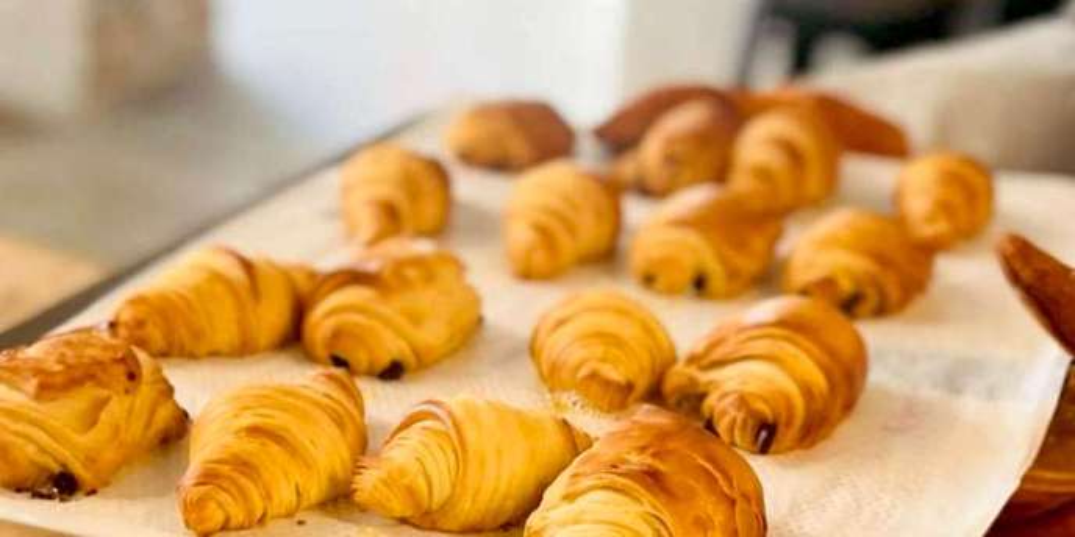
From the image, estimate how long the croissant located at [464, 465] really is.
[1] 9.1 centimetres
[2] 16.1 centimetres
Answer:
1
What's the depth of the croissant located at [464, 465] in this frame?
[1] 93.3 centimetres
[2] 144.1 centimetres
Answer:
1
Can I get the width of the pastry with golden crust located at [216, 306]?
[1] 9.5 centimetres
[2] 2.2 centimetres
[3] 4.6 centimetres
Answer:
3
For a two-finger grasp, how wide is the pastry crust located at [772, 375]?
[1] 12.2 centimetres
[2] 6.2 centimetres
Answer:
2
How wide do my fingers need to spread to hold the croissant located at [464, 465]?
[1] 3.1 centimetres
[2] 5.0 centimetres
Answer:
2
